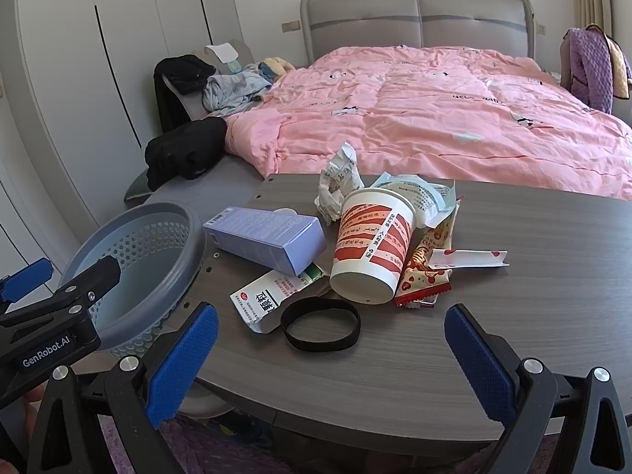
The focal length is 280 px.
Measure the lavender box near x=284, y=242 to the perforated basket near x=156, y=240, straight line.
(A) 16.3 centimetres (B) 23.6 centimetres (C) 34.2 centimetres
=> (C)
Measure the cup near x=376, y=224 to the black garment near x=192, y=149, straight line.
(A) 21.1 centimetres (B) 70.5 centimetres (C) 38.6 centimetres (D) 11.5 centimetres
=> (B)
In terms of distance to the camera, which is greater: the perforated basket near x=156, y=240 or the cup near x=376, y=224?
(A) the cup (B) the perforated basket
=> (B)
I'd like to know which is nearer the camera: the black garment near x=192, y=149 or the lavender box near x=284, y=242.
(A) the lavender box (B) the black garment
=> (A)
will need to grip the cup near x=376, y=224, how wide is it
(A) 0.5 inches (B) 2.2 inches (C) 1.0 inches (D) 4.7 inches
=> (B)
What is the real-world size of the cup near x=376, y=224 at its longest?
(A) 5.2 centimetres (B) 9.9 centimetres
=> (B)
